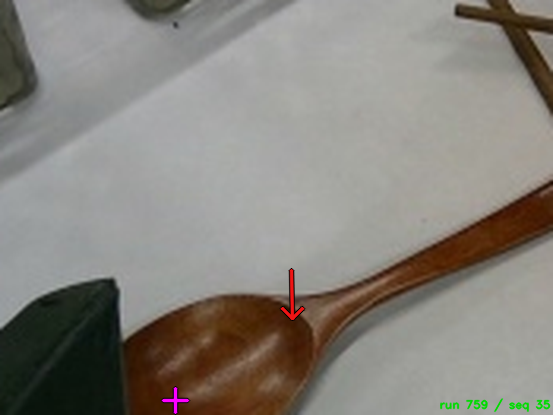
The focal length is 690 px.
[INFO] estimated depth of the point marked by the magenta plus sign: 182 mm
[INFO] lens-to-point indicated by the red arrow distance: 194 mm
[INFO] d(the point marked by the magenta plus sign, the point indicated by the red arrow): 39 mm
